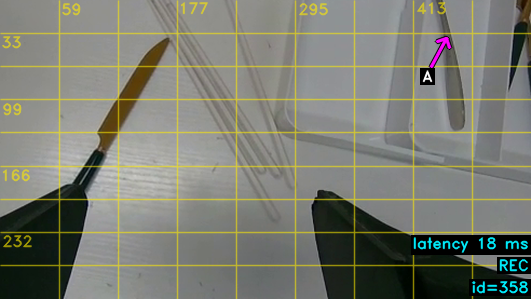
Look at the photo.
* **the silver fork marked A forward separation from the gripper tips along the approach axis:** 9 inches
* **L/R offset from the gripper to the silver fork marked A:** right 8 inches
